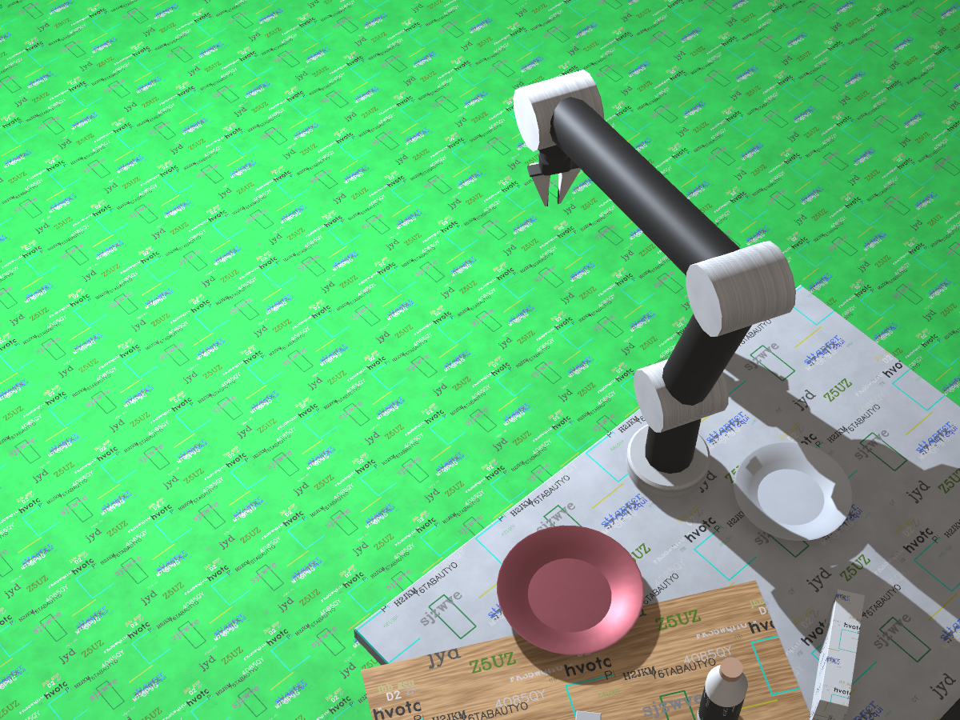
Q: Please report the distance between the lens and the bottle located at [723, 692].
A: 2.27 metres
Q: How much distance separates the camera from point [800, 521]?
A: 2.57 metres
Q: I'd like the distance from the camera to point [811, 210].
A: 4.11 metres
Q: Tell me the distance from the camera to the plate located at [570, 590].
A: 2.49 metres
